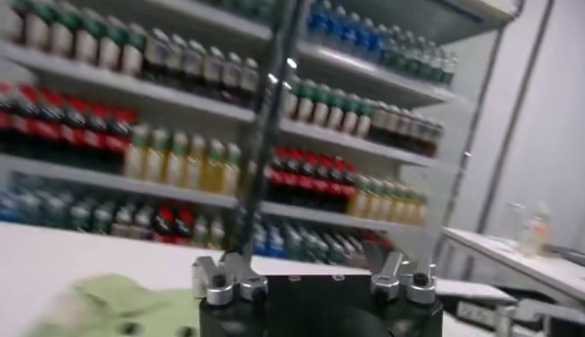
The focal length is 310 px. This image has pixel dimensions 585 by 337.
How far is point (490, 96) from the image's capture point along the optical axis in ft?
8.060

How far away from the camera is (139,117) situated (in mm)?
1397

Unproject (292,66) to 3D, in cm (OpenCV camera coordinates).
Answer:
(0.2, -39.2, 118.6)

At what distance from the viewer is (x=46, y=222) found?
3.569ft

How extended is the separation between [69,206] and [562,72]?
370.8cm

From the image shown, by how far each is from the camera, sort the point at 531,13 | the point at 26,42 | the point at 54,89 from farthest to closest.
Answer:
the point at 531,13
the point at 54,89
the point at 26,42

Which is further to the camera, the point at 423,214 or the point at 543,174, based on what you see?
the point at 543,174

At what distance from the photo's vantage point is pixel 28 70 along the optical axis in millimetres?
1289

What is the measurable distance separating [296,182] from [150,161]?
60.3 centimetres

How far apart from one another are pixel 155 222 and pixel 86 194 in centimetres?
33.1

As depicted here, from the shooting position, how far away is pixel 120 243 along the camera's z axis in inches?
18.43

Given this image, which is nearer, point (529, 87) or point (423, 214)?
point (423, 214)

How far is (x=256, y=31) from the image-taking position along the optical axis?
126.0 centimetres

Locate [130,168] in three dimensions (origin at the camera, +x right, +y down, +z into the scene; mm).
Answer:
(-618, 0, 1156)

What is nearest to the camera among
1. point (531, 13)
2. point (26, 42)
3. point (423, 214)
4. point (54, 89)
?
point (26, 42)

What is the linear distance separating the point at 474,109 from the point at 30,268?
1.705 m

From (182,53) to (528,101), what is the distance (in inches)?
112.28

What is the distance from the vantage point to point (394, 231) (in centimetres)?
149.3

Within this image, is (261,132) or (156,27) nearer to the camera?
(261,132)

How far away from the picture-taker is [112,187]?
1.373 metres

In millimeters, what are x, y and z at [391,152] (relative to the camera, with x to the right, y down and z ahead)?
(477, -75, 1466)

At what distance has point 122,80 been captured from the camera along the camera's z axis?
110.4 centimetres

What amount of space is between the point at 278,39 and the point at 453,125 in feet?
3.275
